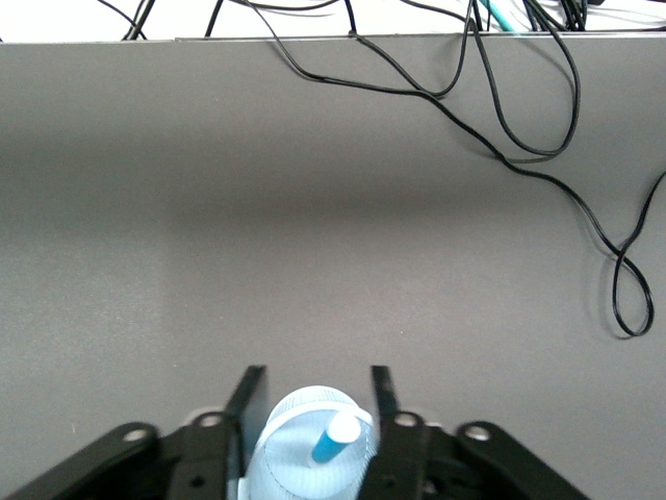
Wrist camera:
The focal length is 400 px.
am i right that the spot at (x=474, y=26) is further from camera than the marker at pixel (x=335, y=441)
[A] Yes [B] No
A
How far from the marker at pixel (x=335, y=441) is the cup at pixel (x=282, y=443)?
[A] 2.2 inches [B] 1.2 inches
A
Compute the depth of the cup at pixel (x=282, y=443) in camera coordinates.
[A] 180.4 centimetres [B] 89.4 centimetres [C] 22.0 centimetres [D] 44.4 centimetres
C
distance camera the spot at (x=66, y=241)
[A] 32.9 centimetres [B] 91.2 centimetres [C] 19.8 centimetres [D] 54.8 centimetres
A
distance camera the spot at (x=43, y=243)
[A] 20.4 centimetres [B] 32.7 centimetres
B
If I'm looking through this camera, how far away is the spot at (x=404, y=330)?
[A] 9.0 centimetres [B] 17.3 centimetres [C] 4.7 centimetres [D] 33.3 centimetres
D
